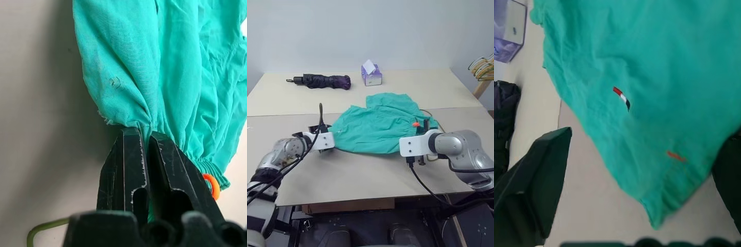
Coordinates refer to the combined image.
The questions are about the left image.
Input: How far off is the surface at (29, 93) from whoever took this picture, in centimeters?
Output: It's about 11.8 cm away.
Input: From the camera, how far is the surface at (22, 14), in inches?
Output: About 4.2 in.
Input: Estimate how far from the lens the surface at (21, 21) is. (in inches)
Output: It's roughly 4.2 in from the lens.
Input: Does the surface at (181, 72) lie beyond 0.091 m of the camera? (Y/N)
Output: Y.
